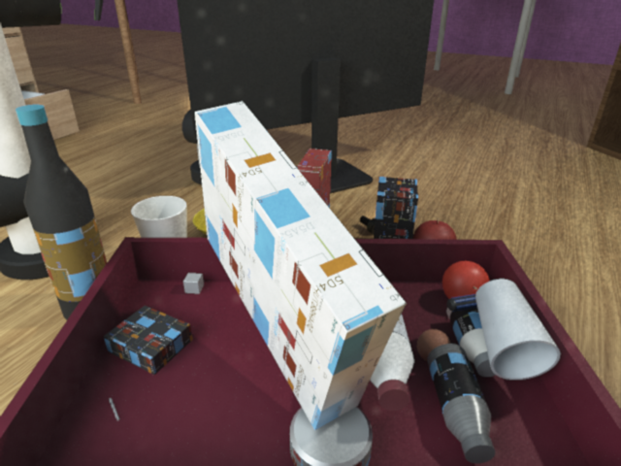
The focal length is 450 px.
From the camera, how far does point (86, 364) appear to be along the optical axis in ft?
1.875

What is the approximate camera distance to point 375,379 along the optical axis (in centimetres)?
46.6

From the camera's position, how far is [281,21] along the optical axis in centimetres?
88.8

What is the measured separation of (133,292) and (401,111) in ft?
4.061

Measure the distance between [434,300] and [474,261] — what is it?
0.096 metres

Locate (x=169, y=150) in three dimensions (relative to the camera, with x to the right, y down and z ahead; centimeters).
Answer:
(-39.7, -23.1, 127.5)

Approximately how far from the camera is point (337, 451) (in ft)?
1.453

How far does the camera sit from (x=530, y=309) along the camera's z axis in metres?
0.533

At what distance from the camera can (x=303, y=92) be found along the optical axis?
97.9 cm

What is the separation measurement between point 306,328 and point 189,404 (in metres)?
0.235

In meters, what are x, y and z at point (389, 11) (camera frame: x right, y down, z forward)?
(0.174, -0.486, 0.994)

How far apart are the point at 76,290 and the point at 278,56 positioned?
58.5cm

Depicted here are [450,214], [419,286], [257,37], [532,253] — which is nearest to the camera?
[419,286]

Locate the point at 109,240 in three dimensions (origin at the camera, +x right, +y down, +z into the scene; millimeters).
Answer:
(-380, 14, 856)

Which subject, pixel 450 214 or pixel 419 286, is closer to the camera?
pixel 419 286

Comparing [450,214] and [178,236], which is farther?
[450,214]

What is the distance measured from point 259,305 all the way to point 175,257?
28.4cm

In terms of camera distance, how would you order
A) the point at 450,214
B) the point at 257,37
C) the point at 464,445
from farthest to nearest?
the point at 450,214
the point at 257,37
the point at 464,445

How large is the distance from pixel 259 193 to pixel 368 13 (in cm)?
74.1

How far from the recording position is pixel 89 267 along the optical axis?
62.4cm

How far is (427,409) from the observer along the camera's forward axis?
528mm

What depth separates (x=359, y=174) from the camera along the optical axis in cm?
111.3

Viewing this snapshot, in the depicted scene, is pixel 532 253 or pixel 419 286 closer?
pixel 419 286
